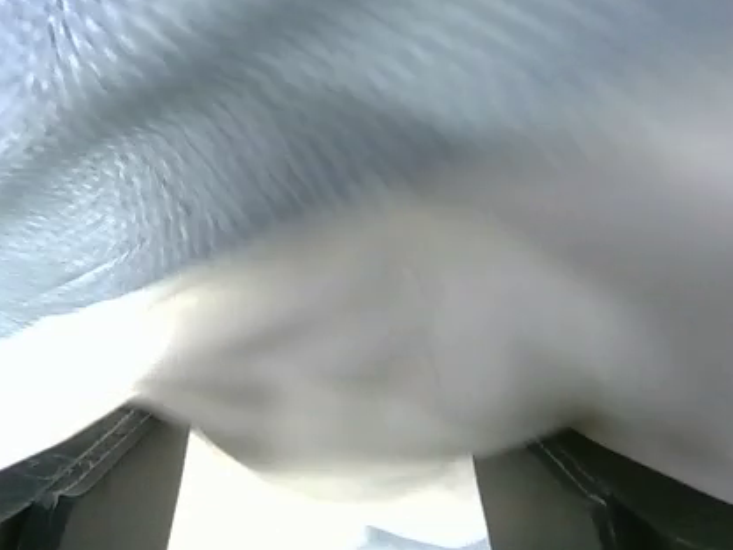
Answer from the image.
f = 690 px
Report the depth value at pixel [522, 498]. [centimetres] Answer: 11cm.
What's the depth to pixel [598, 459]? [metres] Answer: 0.10m.
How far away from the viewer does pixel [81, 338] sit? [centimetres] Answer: 16cm.
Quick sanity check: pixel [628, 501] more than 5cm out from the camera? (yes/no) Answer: Yes.
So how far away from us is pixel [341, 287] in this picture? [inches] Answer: 5in.
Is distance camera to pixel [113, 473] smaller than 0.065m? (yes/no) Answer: No.
